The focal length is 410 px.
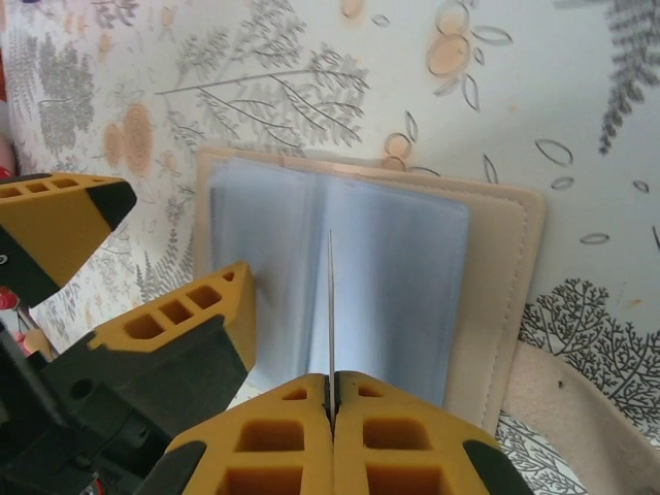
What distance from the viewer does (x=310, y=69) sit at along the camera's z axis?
153mm

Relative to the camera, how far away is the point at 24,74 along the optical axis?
422 mm

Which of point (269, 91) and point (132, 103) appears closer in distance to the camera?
point (269, 91)

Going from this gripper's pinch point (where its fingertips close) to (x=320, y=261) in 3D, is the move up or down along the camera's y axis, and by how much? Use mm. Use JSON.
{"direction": "up", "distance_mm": 28}

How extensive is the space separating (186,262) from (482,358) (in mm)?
175

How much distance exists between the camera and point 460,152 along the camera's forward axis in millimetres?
118

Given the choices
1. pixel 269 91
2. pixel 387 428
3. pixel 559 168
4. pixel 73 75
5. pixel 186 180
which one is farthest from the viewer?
pixel 73 75

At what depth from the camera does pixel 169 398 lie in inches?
4.91

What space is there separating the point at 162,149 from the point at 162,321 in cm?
14.4

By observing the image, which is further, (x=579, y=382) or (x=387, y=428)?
(x=579, y=382)

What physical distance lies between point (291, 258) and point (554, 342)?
101mm

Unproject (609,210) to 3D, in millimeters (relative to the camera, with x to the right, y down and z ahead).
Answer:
(66, -8, 95)

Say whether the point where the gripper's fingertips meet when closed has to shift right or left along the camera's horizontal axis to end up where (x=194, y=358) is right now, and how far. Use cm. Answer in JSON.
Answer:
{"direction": "left", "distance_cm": 4.3}

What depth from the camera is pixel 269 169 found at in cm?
17.5

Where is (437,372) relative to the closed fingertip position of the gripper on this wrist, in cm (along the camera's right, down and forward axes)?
(3.4, 0.7, 3.8)

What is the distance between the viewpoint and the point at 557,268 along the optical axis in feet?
0.34

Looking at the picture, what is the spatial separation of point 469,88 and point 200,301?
0.11m

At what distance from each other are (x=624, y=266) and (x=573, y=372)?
1.19 inches

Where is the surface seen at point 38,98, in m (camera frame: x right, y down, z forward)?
(-0.289, -0.147, 0.398)

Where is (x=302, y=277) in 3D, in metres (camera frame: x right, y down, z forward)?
(-0.012, 0.013, 0.167)

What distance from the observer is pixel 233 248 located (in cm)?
20.0

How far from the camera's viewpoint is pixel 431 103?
4.80 inches

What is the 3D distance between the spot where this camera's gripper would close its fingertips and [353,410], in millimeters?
22

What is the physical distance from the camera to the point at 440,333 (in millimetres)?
129

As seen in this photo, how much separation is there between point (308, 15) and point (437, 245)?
9.8 centimetres

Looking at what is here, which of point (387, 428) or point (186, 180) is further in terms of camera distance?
point (186, 180)

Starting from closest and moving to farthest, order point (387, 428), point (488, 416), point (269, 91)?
point (387, 428)
point (488, 416)
point (269, 91)
